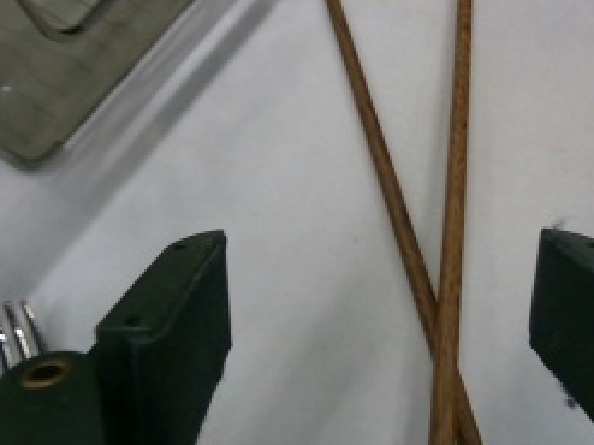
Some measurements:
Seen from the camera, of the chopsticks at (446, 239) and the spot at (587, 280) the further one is the chopsticks at (446, 239).
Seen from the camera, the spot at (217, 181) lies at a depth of 0.173 m.
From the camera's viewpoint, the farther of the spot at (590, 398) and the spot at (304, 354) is the spot at (304, 354).
